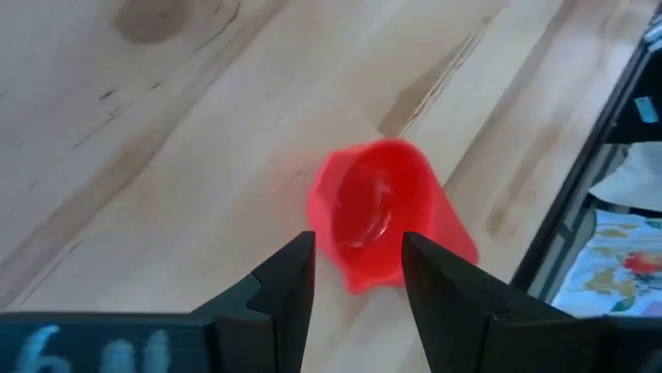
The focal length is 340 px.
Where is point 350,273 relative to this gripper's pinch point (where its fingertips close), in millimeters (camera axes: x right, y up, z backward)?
(-3, -14, -25)

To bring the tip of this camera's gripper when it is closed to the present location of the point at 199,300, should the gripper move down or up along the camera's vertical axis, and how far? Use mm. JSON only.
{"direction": "down", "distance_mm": 27}

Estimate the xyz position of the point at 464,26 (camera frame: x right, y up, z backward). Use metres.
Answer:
(0.079, 0.098, -0.199)

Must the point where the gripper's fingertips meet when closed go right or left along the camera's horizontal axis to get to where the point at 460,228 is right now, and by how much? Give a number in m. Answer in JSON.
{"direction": "right", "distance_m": 0.058}

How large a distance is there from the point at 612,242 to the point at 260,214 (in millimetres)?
2442

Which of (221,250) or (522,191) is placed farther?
(522,191)

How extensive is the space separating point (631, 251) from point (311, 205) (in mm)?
2385

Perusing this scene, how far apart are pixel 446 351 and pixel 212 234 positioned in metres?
0.101

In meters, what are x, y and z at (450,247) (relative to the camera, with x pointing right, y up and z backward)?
(0.059, -0.029, -0.170)

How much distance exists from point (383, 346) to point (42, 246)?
0.162 metres

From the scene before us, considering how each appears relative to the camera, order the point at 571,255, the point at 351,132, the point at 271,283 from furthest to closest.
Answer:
the point at 571,255 → the point at 351,132 → the point at 271,283

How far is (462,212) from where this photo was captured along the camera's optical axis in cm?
20.9

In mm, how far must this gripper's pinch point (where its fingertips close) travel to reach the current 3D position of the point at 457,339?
44

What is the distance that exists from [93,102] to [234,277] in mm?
86

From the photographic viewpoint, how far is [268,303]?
62mm

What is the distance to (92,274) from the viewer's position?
12.1cm

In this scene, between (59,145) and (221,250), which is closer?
(59,145)

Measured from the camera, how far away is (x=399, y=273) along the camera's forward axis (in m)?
0.146

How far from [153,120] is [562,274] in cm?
231.8

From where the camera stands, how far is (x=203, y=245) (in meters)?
0.139

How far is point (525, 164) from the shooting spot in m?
0.236

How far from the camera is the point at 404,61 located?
0.180 metres

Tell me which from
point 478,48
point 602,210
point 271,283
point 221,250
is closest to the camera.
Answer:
point 271,283

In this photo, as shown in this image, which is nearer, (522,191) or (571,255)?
(522,191)

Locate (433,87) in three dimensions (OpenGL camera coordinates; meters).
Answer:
(0.057, 0.058, -0.191)

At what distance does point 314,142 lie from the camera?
159 millimetres

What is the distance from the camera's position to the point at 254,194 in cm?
14.7
